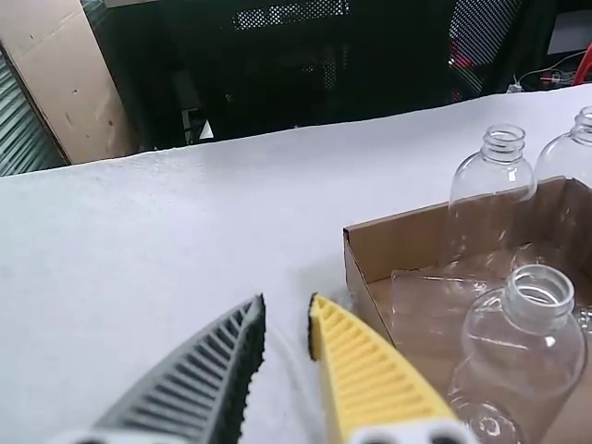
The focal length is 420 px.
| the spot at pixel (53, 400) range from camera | 24.6 cm |
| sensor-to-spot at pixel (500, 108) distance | 43.8 cm |
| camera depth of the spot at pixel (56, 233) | 36.7 cm |
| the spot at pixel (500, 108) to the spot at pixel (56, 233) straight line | 44.8 cm |
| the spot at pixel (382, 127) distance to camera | 43.7 cm |
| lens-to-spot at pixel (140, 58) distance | 158.5 cm |
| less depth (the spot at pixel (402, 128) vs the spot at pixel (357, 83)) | the spot at pixel (402, 128) |
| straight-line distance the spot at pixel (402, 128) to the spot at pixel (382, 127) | 2.1 cm |
